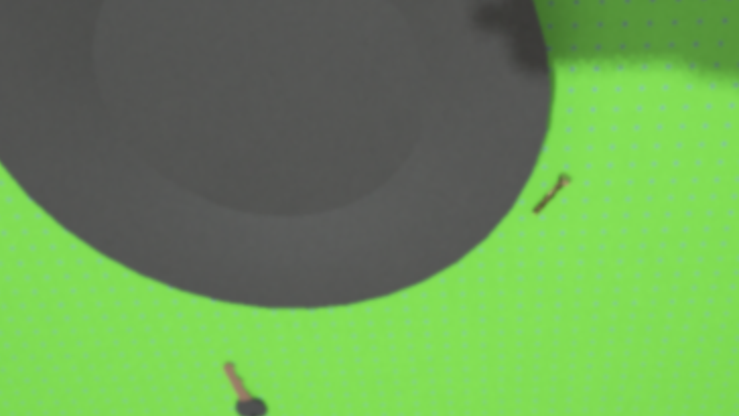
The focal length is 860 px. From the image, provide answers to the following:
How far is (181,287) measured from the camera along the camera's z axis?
0.447 metres

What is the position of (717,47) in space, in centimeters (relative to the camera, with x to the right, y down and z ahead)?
(14.8, -6.8, 35.7)

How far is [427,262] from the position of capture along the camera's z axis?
42.6cm

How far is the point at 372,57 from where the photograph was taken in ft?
1.214

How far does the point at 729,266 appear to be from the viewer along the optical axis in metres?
0.433

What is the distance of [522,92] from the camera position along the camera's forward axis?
1.186ft

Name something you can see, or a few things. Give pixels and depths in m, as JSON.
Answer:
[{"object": "bolt", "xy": [553, 191], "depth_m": 0.406}, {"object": "plate", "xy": [252, 82], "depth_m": 0.383}, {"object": "key", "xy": [244, 400], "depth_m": 0.524}]

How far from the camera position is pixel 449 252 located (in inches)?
16.54

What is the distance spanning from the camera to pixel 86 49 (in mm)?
379

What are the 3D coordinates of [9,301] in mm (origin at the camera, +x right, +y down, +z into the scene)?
(-192, 51, 487)

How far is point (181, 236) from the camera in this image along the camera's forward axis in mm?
433
